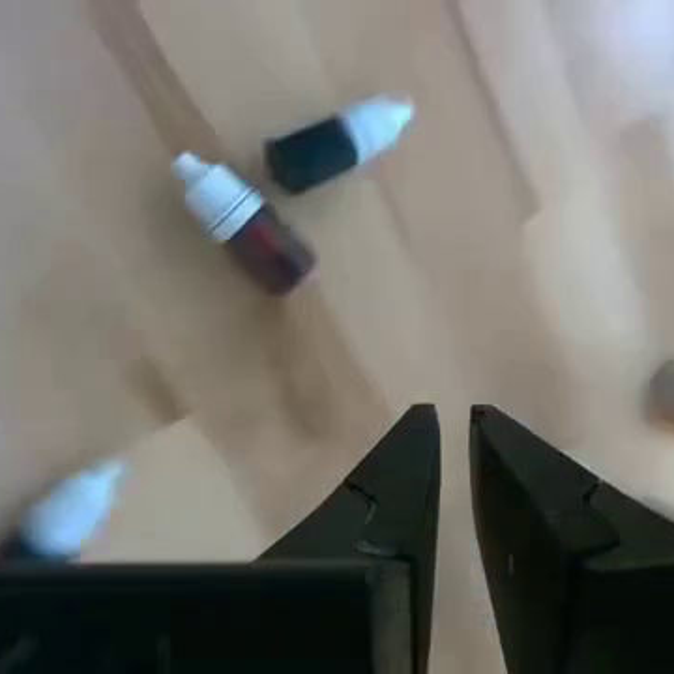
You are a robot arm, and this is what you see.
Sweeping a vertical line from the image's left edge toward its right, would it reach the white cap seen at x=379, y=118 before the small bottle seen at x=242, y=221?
no
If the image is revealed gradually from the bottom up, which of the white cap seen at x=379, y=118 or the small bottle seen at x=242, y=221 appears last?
the white cap
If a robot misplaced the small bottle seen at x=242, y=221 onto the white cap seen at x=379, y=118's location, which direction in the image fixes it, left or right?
left
